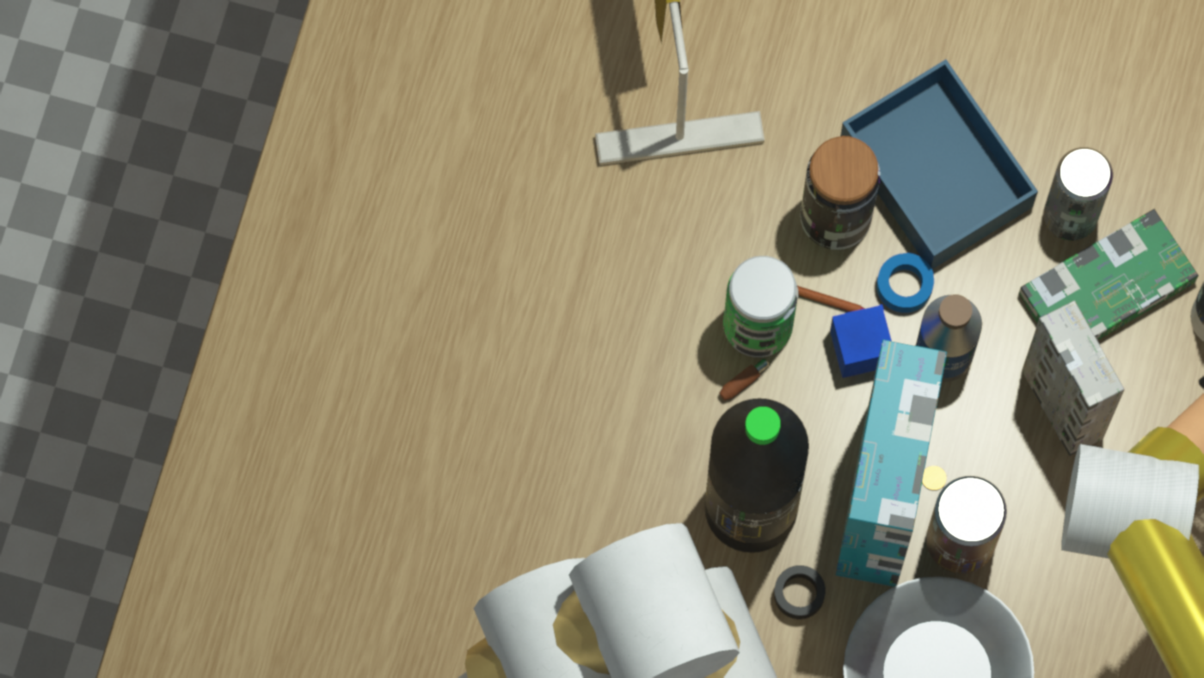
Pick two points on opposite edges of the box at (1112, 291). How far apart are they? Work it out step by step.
Actual size: about 8.2 cm
Edges: (1086, 247), (1129, 321)
Size in pixels = sqrt((1129 - 1086)^2 + (321 - 247)^2) = 86 px
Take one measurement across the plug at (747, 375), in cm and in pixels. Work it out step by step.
Actual size: about 5.5 cm
Edges: (721, 397), (766, 361)
Size in pixels = sqrt((766 - 721)^2 + (397 - 361)^2) = 58 px
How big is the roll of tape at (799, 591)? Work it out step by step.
Actual size: about 5.0 cm
Edges: (799, 565), (799, 619)
Size in pixels = 619 - 565 = 54 px
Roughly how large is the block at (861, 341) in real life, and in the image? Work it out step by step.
Actual size: about 5.9 cm
Edges: (854, 310), (869, 371)
Size in pixels = sqrt((869 - 854)^2 + (371 - 310)^2) = 63 px
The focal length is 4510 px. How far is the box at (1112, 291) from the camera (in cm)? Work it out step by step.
Depth = focal length * actual size / size in pixels = 4510 * 8.2 / 86 = 430.0 cm
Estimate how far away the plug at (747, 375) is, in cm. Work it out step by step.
Depth = focal length * actual size / size in pixels = 4510 * 5.5 / 58 = 427.7 cm
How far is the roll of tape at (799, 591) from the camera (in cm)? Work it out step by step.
Depth = focal length * actual size / size in pixels = 4510 * 5.0 / 54 = 417.6 cm
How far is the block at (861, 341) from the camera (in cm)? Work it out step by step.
Depth = focal length * actual size / size in pixels = 4510 * 5.9 / 63 = 422.4 cm
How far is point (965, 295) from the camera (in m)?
4.304
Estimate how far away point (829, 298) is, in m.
4.293
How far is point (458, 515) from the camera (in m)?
4.245
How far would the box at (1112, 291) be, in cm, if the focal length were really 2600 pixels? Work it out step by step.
Depth = focal length * actual size / size in pixels = 2600 * 8.2 / 86 = 247.9 cm
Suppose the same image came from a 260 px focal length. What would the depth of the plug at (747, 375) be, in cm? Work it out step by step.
Depth = focal length * actual size / size in pixels = 260 * 5.5 / 58 = 24.7 cm
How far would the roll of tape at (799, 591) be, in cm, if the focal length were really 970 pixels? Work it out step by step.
Depth = focal length * actual size / size in pixels = 970 * 5.0 / 54 = 89.8 cm
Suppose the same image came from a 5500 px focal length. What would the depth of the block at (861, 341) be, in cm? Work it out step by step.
Depth = focal length * actual size / size in pixels = 5500 * 5.9 / 63 = 515.1 cm
